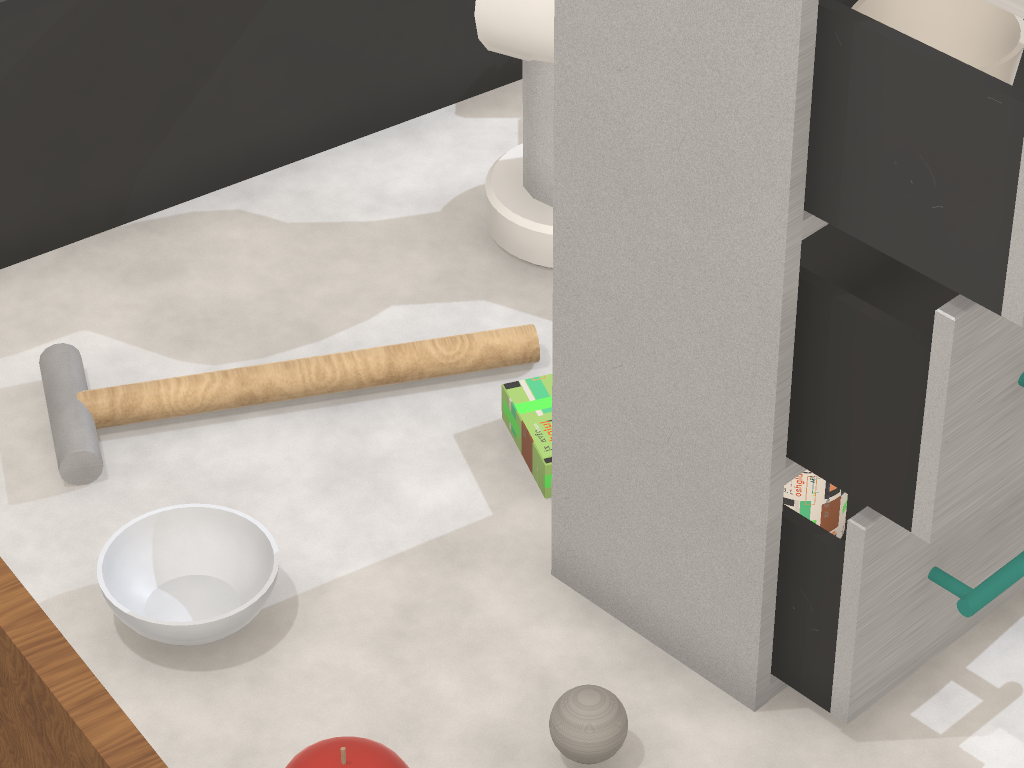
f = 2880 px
Distance of the spot at pixel 692,539 from the lens in cm? Format: JSON
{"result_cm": 157}
Ranking the ball located at 588,724 and the hammer located at 253,385 by distance from the camera, which comes out farther? Format: JSON
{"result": "hammer"}
Let me know whether the bowl located at 188,572 is farther from the camera than 100 cm. Format: JSON
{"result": true}
